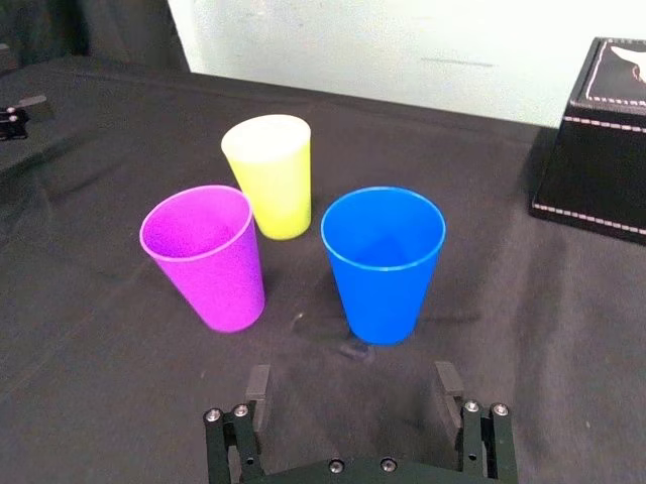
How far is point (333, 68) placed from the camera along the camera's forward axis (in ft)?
2.57

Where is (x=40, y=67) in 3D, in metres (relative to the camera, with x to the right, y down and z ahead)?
(-0.510, -0.324, 0.703)

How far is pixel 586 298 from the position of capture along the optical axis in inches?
10.11

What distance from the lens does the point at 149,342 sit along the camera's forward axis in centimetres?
26.6

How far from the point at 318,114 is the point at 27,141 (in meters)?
0.37

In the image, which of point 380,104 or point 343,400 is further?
point 380,104

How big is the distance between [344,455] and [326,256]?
0.14 meters

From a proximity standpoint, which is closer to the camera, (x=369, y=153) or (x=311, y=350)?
(x=311, y=350)

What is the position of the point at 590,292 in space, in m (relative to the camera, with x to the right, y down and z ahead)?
(0.174, 0.029, 0.260)

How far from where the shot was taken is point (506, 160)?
14.56 inches

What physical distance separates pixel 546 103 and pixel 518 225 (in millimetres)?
428

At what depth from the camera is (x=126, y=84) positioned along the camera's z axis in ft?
2.00

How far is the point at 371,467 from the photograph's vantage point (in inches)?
4.65

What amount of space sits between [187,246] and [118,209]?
16.4cm

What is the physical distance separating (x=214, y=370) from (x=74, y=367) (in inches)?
3.78

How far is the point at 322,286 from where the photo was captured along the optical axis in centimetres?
28.5

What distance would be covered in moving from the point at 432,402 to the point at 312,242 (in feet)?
0.50

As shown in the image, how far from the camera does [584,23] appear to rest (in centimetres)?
53.5

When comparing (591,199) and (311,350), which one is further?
(591,199)

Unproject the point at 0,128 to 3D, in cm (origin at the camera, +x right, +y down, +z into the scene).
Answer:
(-24.9, -9.2, 30.1)

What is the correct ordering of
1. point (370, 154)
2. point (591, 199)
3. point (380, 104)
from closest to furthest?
point (591, 199) < point (370, 154) < point (380, 104)

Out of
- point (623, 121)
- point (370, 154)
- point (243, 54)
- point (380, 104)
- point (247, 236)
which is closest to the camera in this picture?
point (247, 236)

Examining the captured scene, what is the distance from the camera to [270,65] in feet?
2.82
